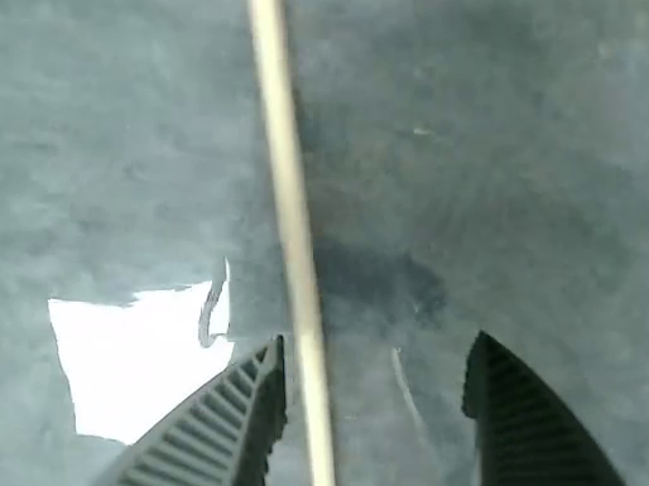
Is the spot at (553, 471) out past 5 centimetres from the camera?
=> yes
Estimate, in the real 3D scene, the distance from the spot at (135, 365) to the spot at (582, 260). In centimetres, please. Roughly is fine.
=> about 11 centimetres
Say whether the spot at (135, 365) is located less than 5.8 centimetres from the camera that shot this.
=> no
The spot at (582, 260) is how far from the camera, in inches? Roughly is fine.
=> about 5 inches
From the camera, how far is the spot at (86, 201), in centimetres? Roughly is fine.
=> about 13 centimetres
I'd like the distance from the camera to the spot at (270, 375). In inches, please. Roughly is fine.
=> about 4 inches
